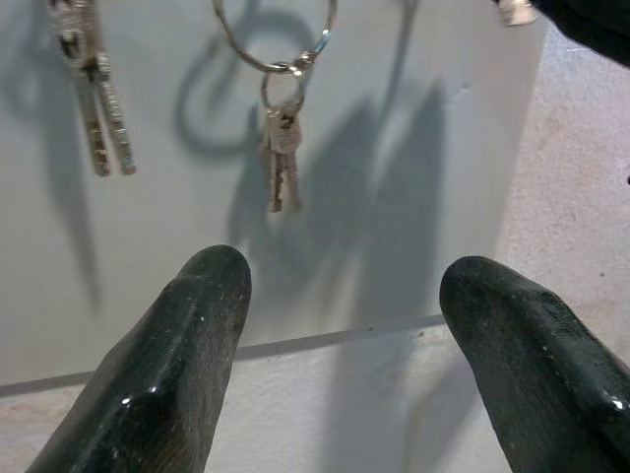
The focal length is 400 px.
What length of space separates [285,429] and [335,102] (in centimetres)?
16.8

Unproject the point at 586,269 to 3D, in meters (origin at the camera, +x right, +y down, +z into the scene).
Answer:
(0.161, 0.020, 0.241)

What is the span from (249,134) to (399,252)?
0.087m

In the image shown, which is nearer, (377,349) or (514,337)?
(514,337)

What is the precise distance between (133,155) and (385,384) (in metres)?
0.174

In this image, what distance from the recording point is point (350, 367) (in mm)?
210

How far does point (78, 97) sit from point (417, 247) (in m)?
0.144

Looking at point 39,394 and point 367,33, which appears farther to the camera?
point 39,394

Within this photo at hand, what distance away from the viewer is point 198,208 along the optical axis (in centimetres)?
14.6

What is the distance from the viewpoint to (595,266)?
0.243 m

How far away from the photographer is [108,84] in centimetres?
12.0

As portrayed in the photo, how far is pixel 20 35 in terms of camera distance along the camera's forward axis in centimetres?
10.9

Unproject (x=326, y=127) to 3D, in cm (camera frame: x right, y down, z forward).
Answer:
(0.3, -4.0, 14.9)

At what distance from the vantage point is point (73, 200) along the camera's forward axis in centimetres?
13.2

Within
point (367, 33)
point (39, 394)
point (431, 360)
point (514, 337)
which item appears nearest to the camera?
point (514, 337)

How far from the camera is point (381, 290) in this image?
192mm

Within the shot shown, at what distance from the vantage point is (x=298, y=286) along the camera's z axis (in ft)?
0.576

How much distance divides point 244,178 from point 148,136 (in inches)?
1.37

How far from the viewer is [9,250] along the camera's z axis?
0.435ft

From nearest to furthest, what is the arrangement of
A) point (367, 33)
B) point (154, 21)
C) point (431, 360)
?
point (154, 21) < point (367, 33) < point (431, 360)

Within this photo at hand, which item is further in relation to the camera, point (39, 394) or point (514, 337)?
point (39, 394)

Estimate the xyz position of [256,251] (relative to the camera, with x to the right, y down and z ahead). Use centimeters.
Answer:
(-2.5, 0.6, 16.1)
